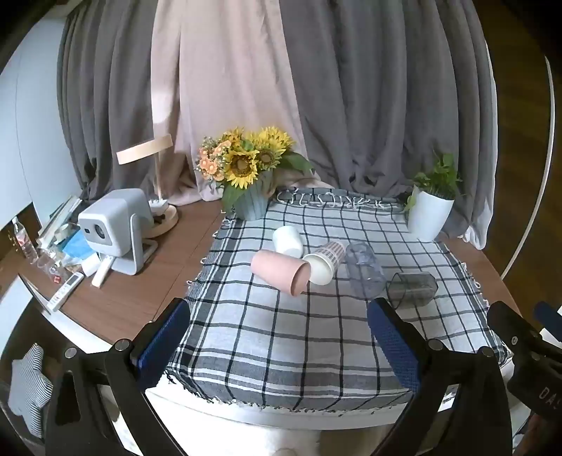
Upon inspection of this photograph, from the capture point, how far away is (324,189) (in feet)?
2.355

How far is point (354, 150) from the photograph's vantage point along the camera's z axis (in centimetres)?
61.4

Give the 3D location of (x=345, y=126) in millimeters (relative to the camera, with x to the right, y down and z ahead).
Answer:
(195, -327, 550)

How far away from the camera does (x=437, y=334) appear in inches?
11.91

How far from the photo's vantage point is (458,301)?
0.357m

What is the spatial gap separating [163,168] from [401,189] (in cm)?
87.9

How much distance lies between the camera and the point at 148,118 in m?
0.605

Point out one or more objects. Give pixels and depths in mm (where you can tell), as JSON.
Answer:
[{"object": "projector", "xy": [116, 228], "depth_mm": 367}, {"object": "sunflower vase", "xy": [251, 202], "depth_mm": 603}, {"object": "white cup", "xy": [288, 240], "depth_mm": 469}, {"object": "white plant pot", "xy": [429, 218], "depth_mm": 504}, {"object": "clear plastic cup", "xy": [364, 270]}, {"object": "checked cloth", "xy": [281, 337], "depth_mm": 337}]

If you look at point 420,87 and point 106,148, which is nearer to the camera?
point 420,87

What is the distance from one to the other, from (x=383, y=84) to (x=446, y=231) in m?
0.519

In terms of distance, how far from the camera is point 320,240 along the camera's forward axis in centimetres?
56.1

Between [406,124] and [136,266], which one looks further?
[406,124]

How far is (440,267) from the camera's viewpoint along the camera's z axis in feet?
1.485

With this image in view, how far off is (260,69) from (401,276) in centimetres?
64.8

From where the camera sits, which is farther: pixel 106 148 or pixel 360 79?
pixel 106 148

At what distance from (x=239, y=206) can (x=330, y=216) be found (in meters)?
0.282

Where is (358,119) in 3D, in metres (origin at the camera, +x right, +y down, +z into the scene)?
(0.237, -0.351, 0.538)

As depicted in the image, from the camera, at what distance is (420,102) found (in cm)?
46.3
